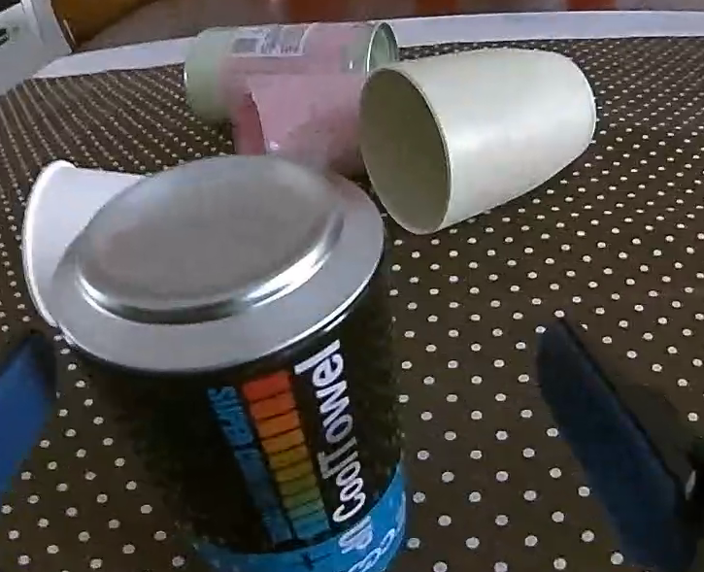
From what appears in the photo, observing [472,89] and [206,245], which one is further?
[472,89]

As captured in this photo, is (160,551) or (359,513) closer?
(359,513)

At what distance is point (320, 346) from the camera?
9.3cm

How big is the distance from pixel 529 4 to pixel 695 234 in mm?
421

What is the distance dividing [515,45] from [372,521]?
440 mm

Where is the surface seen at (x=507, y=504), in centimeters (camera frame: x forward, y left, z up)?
(17.3, -4.8, -6.9)

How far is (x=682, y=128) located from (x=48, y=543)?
15.28 inches

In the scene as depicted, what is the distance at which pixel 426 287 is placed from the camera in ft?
0.836

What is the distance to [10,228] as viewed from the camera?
32.6 cm

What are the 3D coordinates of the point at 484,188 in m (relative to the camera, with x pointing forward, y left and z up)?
(0.250, -0.057, 0.040)

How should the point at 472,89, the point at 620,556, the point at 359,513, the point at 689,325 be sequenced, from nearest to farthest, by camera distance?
the point at 359,513 < the point at 620,556 < the point at 689,325 < the point at 472,89

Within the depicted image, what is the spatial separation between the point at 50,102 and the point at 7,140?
0.255ft

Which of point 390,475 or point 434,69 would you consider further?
point 434,69

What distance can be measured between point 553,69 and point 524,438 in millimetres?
174

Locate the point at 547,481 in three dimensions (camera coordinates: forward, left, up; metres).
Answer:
(0.177, -0.061, -0.064)

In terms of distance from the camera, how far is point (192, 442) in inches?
3.89

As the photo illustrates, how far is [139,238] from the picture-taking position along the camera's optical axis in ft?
0.342

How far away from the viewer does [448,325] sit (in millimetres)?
236

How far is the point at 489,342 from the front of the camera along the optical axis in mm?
226

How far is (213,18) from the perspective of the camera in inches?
26.39

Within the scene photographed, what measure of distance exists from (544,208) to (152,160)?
24.9 cm

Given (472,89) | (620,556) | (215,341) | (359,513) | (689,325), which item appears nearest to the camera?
(215,341)

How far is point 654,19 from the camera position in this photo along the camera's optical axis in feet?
1.598
